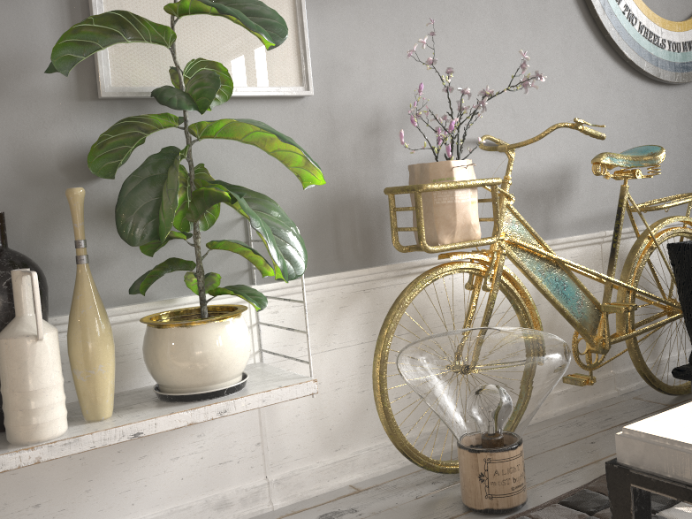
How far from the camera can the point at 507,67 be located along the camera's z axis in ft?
8.40

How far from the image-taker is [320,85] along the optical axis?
7.15 ft

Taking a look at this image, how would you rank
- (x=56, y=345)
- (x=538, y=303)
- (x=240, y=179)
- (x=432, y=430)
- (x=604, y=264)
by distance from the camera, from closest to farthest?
(x=56, y=345), (x=240, y=179), (x=432, y=430), (x=538, y=303), (x=604, y=264)

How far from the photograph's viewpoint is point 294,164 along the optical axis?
5.93ft

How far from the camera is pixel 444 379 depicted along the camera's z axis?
5.90 feet

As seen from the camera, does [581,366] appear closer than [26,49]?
No

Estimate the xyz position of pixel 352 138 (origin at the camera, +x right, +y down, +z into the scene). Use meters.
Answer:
(0.02, -0.35, 2.24)

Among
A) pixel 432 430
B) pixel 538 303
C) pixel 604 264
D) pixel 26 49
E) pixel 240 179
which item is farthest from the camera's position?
pixel 604 264

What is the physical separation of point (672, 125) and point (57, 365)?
2480 millimetres

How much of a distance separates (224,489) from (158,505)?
0.57ft

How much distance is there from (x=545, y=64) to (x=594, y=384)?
1.14 meters

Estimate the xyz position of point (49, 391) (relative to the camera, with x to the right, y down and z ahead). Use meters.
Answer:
(-0.57, 0.25, 1.53)

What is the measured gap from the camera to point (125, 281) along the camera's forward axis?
1904 mm

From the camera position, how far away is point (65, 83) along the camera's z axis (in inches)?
71.5

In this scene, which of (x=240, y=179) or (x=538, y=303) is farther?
(x=538, y=303)

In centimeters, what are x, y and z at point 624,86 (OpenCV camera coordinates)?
(104, -65, 288)

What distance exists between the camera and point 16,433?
1520mm

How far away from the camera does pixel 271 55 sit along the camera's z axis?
2.07 metres

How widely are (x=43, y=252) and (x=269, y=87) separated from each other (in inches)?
28.0

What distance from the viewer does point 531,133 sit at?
8.60 feet

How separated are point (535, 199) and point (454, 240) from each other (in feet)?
2.03

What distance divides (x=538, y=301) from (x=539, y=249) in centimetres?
35

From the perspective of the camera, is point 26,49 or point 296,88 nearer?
point 26,49
